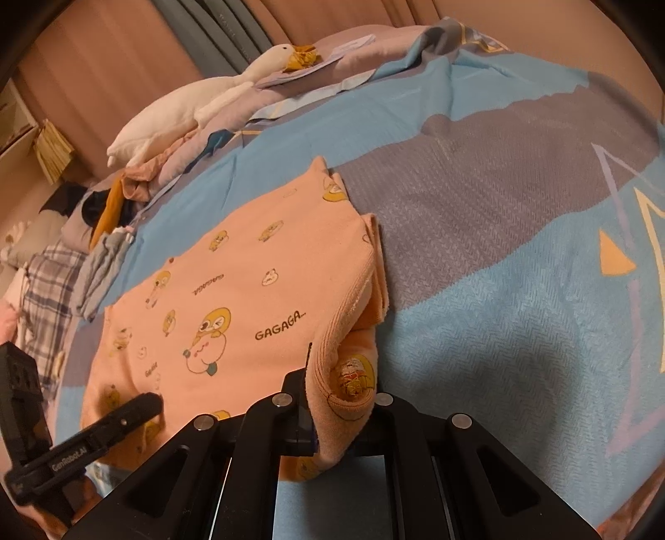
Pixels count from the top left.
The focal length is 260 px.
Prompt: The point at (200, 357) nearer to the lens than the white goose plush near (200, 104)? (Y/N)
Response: Y.

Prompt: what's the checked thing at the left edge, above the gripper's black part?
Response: a plaid piece of fabric

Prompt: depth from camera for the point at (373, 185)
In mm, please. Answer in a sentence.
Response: I'd say 187 mm.

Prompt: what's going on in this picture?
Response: a black gripper is holding the edge of a peach-colored cloth with cartoon ducks on it, over a bed with a blue and grey cover, with a white plush bird and some clothes further back.

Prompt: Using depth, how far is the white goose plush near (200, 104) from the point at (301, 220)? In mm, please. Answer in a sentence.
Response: My estimate is 790 mm.

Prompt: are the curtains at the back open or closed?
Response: they look closed, hanging across the back in folds.

